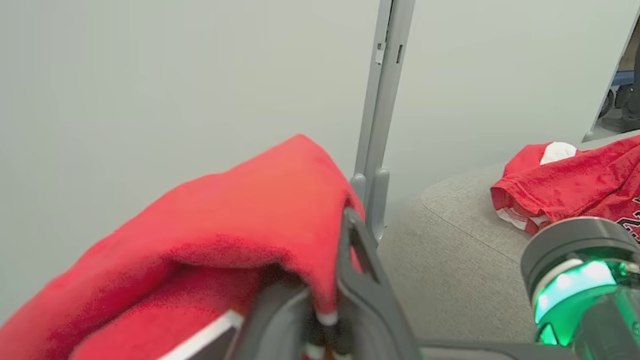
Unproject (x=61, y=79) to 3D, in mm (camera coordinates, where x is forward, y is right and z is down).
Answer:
(502, -314, -123)

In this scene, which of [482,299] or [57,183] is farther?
[57,183]

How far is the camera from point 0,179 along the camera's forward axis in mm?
504

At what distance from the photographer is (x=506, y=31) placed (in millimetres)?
956

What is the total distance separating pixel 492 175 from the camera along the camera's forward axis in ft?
2.087

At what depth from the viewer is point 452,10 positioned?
32.85 inches

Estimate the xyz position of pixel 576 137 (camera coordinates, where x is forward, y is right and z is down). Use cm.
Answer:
(138.5, 84.8, -13.9)

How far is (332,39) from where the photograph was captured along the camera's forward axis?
27.84 inches

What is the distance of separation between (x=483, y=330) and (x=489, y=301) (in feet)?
0.116

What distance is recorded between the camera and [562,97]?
1223mm

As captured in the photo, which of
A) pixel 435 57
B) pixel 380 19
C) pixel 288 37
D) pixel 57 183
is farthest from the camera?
pixel 435 57

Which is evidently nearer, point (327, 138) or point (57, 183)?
point (57, 183)

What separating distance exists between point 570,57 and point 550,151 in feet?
2.600

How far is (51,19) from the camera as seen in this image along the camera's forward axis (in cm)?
47.2

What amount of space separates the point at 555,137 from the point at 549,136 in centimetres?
4.9

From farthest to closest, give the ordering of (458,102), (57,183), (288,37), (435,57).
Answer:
1. (458,102)
2. (435,57)
3. (288,37)
4. (57,183)

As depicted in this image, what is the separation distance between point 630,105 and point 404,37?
2.303m

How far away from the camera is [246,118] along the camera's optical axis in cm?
67.6

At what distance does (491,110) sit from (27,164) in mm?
971

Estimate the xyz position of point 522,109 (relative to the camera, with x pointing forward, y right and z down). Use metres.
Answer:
(1.129, 0.543, -0.188)

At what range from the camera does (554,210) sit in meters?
0.466

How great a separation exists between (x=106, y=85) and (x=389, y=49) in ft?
1.623

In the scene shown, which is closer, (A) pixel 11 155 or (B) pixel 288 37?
(A) pixel 11 155
